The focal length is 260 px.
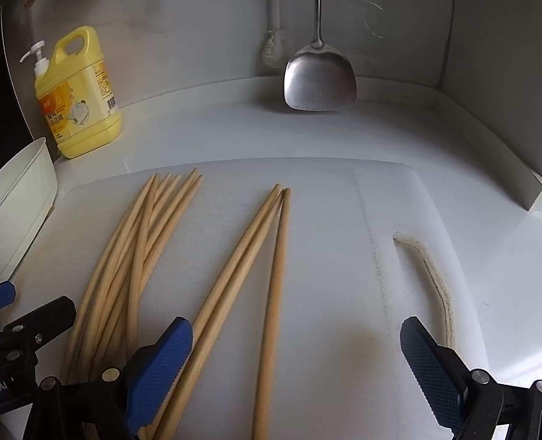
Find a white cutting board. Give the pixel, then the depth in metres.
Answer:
[337, 304], 0.126 metres

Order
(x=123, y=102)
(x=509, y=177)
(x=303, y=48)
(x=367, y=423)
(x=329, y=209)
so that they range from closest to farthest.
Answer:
1. (x=367, y=423)
2. (x=329, y=209)
3. (x=509, y=177)
4. (x=303, y=48)
5. (x=123, y=102)

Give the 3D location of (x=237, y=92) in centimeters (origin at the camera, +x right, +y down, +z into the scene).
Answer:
(-5.7, -20.7, 38.1)

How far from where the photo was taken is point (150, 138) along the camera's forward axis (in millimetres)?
331

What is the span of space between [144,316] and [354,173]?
0.19m

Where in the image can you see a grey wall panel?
[505,73]

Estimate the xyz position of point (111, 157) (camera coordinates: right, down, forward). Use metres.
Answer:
(-0.231, -0.097, 0.316)

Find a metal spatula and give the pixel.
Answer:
[320,73]

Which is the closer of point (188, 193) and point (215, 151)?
point (188, 193)

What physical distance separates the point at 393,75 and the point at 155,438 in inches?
19.99

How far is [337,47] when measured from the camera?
32.7 cm

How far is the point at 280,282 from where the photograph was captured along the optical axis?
0.451 feet

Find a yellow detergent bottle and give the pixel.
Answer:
(77,98)

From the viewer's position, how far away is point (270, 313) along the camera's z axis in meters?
0.12

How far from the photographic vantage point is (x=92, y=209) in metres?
0.21

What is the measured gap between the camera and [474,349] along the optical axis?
0.311 ft

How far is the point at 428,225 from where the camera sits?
0.16 m

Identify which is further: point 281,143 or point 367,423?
point 281,143

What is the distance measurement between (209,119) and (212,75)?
0.10 m

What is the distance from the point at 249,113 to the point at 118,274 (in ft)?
0.91

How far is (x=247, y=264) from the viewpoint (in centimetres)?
14.7
